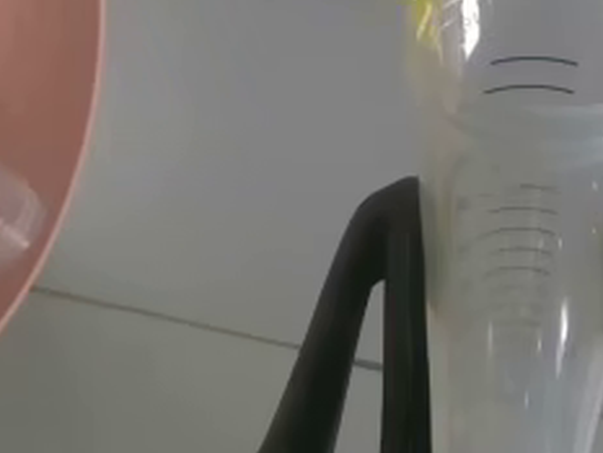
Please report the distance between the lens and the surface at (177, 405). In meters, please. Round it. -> 0.45
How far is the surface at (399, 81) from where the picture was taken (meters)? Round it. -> 0.32
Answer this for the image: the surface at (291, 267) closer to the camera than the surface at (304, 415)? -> no
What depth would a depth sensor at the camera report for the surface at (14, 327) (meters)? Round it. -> 0.44
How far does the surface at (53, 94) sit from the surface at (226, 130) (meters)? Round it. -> 0.09
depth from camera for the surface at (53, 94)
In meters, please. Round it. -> 0.27
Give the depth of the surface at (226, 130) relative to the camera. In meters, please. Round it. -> 0.35
